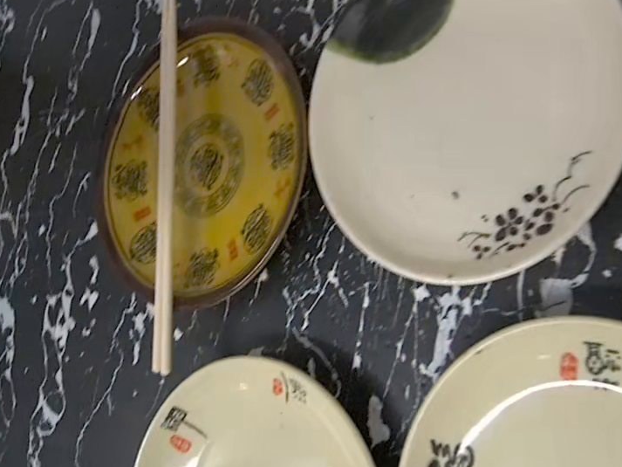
How far away from the viewer does the surface at (174, 129) sit (inches)? Roughly is fine. Answer in JSON. Answer: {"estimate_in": 13}
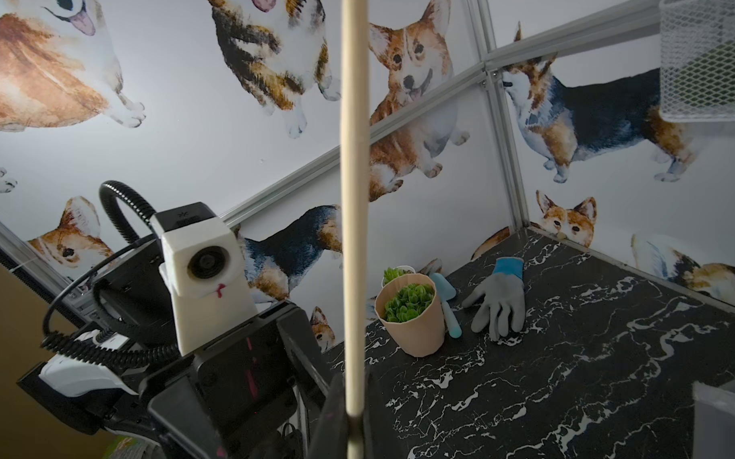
How far away from the viewer does the surface at (262, 284) sit (inches)? Roughly is fine. Answer in JSON. Answer: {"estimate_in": 26}
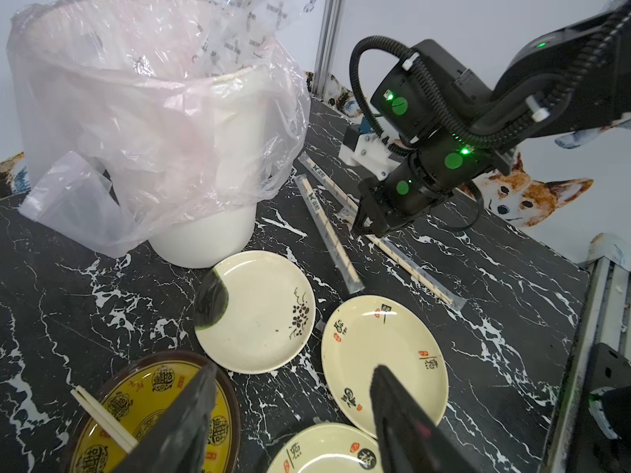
How far away from the viewer does the surface at (451, 383) sit (inches)? Roughly is fine. Answer in JSON. Answer: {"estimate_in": 13}
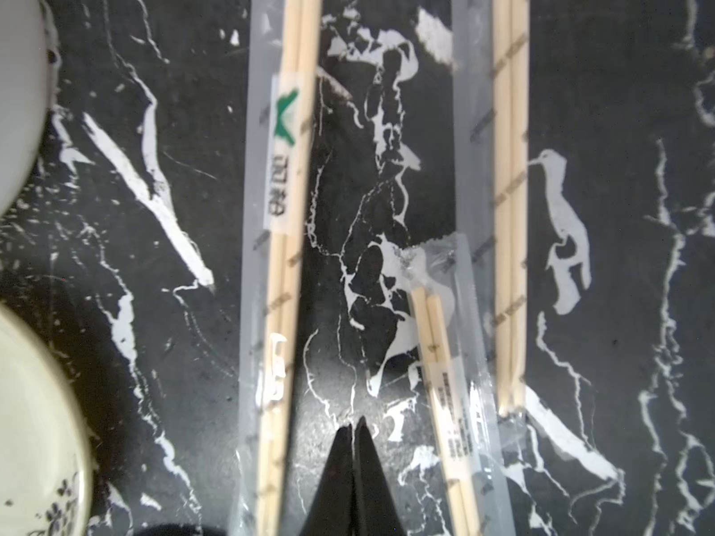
How far away from the viewer does the surface at (545, 68) sit (inches)? Roughly is fine. Answer in JSON. Answer: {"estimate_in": 4}
